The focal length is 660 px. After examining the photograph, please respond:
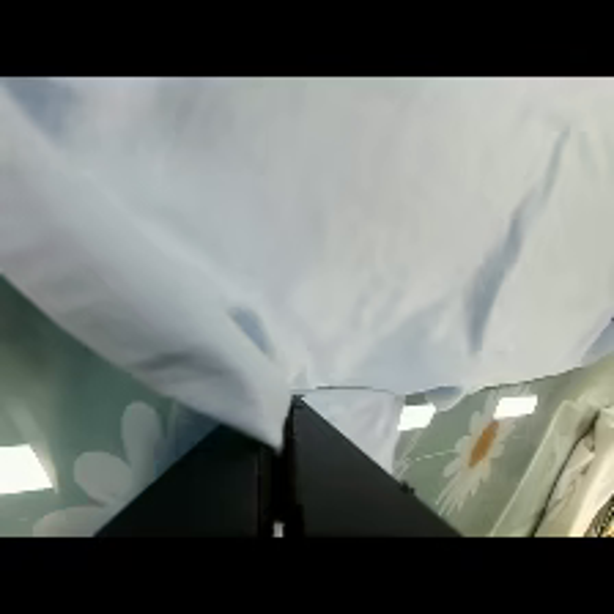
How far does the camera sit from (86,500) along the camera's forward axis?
20.2 centimetres

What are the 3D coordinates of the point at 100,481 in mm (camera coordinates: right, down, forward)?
(-57, 50, 202)

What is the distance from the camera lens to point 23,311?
0.526ft

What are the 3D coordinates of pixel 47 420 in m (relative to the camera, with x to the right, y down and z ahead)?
(-0.065, 0.028, 0.180)

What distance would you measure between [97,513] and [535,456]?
0.504 meters

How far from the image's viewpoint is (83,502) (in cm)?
20.2

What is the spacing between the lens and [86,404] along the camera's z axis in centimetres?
18.7

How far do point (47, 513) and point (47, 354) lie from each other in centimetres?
5.3

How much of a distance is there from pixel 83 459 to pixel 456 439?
30.3 centimetres

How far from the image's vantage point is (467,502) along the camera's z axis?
0.520 m

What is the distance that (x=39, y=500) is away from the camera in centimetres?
18.8

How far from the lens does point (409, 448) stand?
385mm

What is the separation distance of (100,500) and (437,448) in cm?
26.4

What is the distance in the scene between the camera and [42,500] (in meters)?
0.189

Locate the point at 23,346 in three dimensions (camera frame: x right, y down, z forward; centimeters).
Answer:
(-6.6, 0.7, 16.5)

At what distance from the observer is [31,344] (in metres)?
0.166
